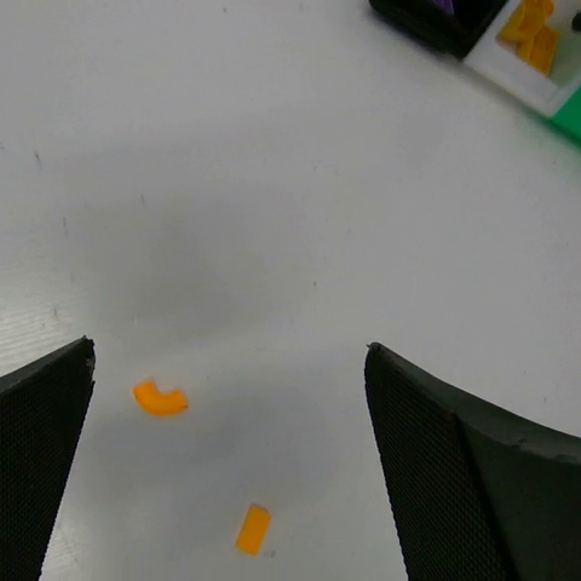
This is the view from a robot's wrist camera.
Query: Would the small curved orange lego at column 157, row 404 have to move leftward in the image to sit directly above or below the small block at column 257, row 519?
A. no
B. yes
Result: A. no
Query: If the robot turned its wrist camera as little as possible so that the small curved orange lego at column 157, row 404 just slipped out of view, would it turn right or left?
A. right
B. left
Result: A. right
